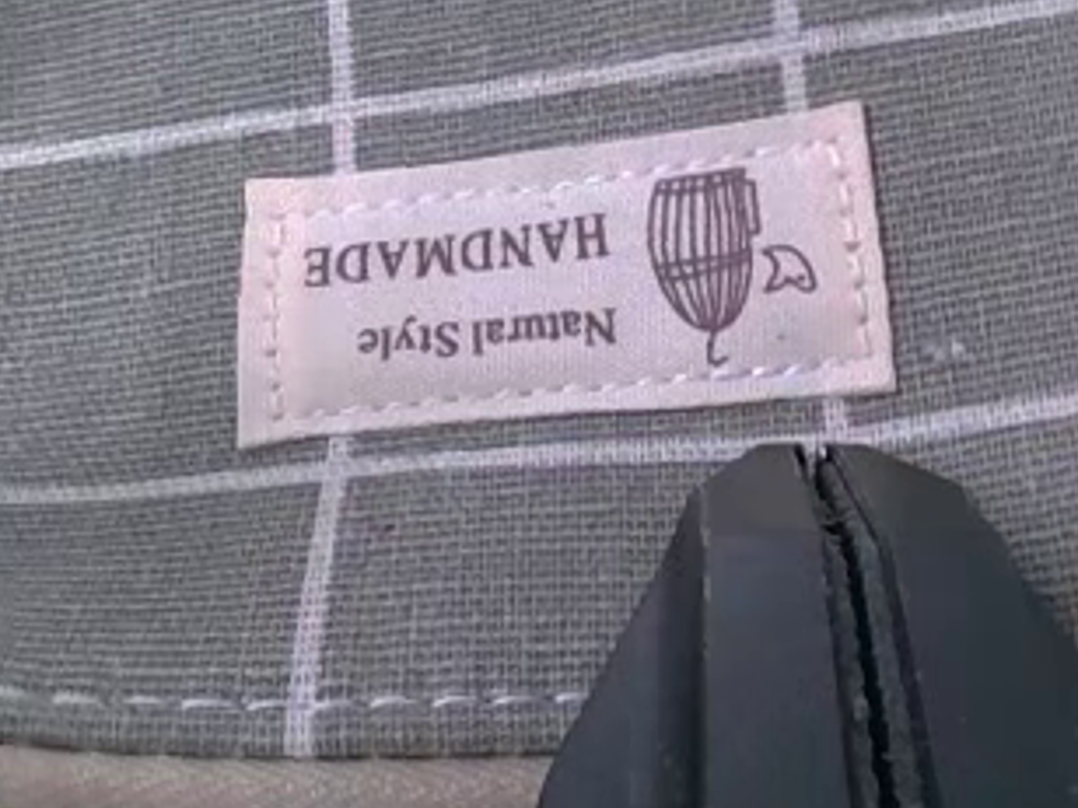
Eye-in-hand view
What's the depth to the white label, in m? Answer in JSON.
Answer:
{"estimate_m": 0.109}
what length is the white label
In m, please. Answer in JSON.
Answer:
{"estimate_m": 0.053}
